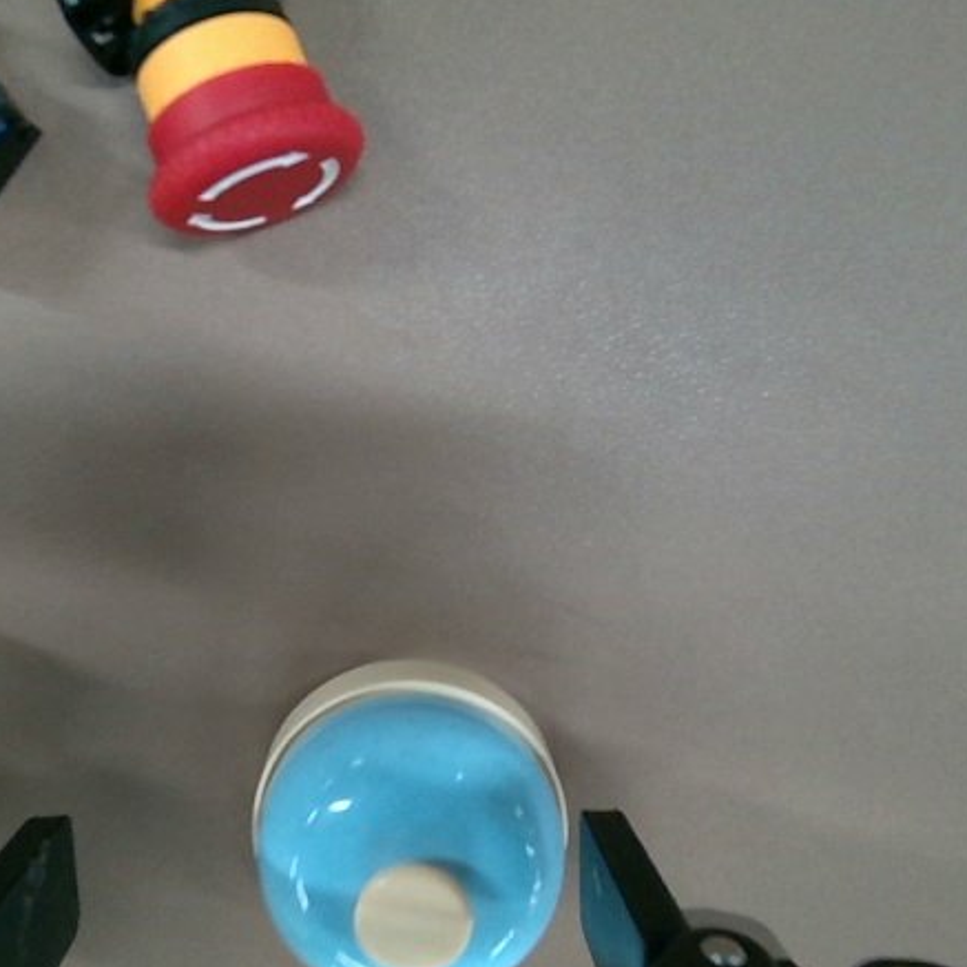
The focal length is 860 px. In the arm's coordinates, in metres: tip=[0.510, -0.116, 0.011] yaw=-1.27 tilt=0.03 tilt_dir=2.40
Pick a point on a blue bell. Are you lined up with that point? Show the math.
Blue bell: at (410, 864)
Where the gripper would land: (327, 828)
Offset right in the picture ~ 0.016 m
Offset up in the picture ~ 0.004 m
Picture right, in the arm's axes = (cos(yaw), sin(yaw)) = (cos(-1.27), sin(-1.27)) = (0.296, -0.955)
Picture up, in the arm's axes = (-sin(yaw), cos(yaw)) = (0.955, 0.296)
Move = offset right * picture right + offset up * picture up = 0.016 * (0.296, -0.955) + 0.004 * (0.955, 0.296) = (0.009, -0.014) m
Target = tip + move = (0.510, -0.116) + (0.009, -0.014) = (0.519, -0.130) m
Length of the move = sqrt(0.009**2 + (-0.014)**2) = 0.017 m
Lined up (within 0.02 m)? 0.017 < 0.02, so yes
